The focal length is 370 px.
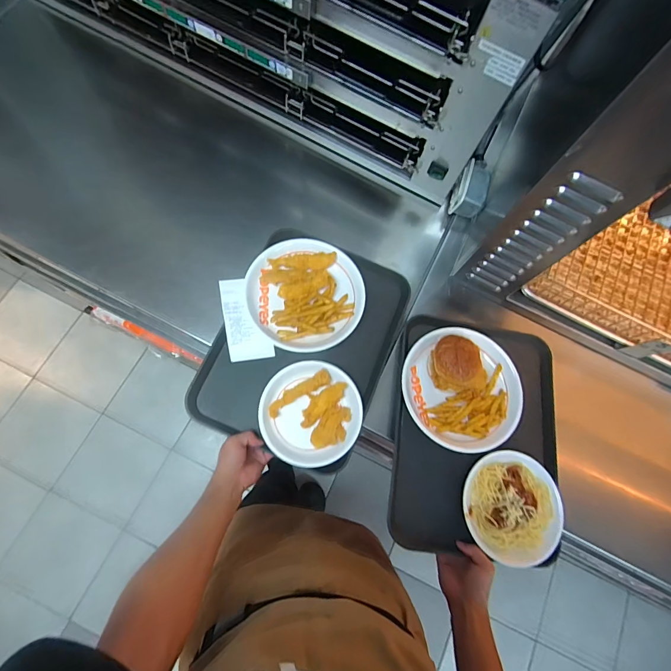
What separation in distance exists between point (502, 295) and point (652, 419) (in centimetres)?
52.7

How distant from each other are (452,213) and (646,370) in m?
0.499

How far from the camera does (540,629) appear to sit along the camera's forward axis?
1.336m

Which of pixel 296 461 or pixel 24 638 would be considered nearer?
pixel 296 461

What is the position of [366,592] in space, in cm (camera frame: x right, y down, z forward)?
(3.9, 32.0, 46.1)

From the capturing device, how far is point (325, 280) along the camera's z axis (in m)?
0.699

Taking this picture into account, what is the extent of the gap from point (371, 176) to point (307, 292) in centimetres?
34.2

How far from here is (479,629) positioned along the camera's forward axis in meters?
0.520

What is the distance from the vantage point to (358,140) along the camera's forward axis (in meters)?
0.777

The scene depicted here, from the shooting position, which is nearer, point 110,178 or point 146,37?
point 146,37

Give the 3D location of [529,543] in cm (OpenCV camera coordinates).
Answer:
(32.1, 34.5, 61.3)

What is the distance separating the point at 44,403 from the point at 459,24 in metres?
1.614

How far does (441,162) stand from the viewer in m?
0.708

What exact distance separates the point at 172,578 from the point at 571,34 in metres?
1.111

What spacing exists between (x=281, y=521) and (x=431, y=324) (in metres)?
0.466

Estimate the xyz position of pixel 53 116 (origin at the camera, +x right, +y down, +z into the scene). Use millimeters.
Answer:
(-753, -584, 985)

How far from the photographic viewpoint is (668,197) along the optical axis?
0.392 metres

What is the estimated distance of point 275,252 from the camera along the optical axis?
2.303 ft

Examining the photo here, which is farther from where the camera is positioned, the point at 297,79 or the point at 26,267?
the point at 26,267

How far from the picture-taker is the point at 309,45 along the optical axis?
648 mm

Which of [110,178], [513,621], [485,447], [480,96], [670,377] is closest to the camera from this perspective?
[480,96]

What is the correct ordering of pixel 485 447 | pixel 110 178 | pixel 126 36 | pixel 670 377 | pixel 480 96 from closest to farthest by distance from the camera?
pixel 480 96 → pixel 485 447 → pixel 670 377 → pixel 126 36 → pixel 110 178

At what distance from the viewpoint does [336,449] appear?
2.043 feet
